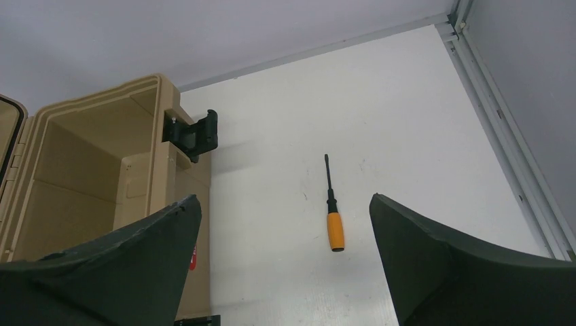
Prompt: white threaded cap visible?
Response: no

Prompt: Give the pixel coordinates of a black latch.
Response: <193, 132>

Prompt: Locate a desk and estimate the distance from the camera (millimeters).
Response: <407, 102>, 496 millimetres

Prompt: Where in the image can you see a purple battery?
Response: no purple battery in this image

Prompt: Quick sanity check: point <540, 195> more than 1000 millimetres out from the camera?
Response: no

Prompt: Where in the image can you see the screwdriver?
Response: <331, 204>

